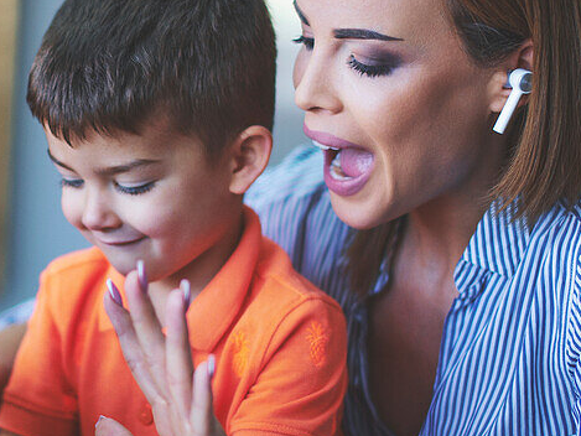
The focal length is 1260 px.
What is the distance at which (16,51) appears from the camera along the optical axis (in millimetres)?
3918

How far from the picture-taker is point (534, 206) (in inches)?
44.6

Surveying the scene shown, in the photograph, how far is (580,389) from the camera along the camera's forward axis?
1052mm

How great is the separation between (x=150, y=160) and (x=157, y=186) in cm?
2

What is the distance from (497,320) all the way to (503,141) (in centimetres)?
16

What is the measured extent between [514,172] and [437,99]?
10 centimetres

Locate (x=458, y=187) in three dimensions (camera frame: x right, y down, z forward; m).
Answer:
(0.16, -0.03, 1.23)

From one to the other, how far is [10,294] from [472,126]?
321 cm

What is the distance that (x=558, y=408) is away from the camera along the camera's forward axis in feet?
3.72

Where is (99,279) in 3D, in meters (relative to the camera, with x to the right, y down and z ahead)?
(-0.18, 0.06, 1.17)

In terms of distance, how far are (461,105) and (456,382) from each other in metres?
0.26

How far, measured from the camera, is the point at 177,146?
3.41 feet

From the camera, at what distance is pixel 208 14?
1.09 m

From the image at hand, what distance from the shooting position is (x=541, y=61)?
3.63 feet

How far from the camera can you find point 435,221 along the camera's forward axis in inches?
49.8

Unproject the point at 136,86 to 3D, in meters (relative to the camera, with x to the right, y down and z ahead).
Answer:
(-0.12, -0.11, 1.02)

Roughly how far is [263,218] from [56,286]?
0.35 meters

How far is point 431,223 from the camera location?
50.0 inches
